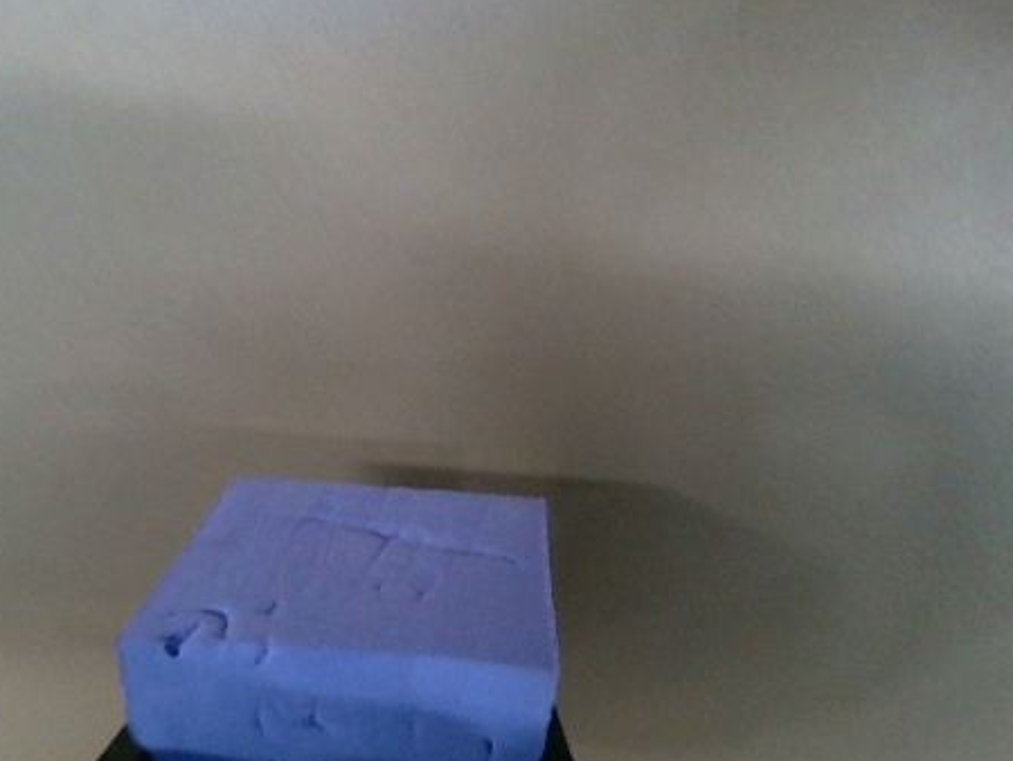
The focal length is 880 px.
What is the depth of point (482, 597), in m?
0.135
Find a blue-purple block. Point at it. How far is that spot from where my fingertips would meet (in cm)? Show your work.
Where the fingertips would meet: pixel (350, 751), depth ≈ 16.4 cm
Blue-purple block: pixel (341, 658), depth ≈ 12.0 cm
Ahead = object depth − fingertip depth = 12.0 − 16.4 = -4.4 cm
Right of the fingertips ≈ 0.1 cm
Down from the fingertips ≈ -3.0 cm
Straight-line distance = √(ahead² + right² + down²) = √((-4.4)² + 0.1² + (-3.0)²) = 5.3 cm
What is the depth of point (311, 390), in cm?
21.1
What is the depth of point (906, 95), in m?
0.181
